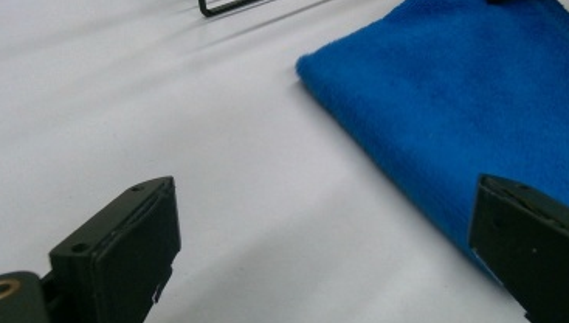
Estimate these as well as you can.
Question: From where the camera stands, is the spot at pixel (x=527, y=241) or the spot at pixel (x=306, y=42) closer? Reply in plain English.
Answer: Between the spot at pixel (x=527, y=241) and the spot at pixel (x=306, y=42), the one closer to the camera is the spot at pixel (x=527, y=241).

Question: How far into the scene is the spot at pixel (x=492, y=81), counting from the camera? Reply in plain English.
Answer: From the viewpoint of this photo, the spot at pixel (x=492, y=81) is 19.4cm away.

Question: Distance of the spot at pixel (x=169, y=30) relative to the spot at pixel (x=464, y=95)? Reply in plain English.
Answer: The estimated distance from the spot at pixel (x=169, y=30) to the spot at pixel (x=464, y=95) is 17.9cm.

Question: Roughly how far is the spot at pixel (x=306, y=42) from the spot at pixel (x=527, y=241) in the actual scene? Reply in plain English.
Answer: Between the spot at pixel (x=306, y=42) and the spot at pixel (x=527, y=241), the distance is 17.6cm.

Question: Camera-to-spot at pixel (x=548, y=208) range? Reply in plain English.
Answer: The photo places the spot at pixel (x=548, y=208) at a depth of 7.1cm.

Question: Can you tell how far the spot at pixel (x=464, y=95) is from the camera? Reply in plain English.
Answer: The camera is separated from the spot at pixel (x=464, y=95) by 18.6cm.

